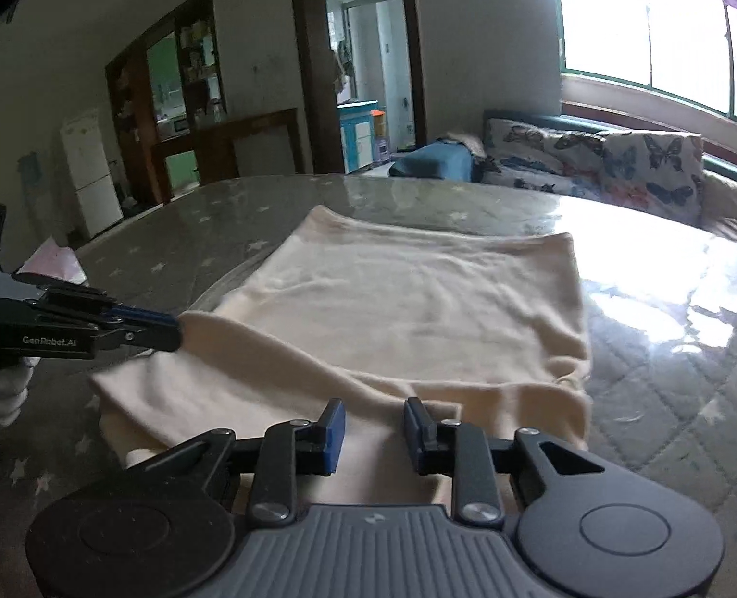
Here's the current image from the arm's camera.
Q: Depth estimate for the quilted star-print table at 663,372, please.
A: About 179 millimetres
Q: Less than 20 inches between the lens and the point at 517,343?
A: Yes
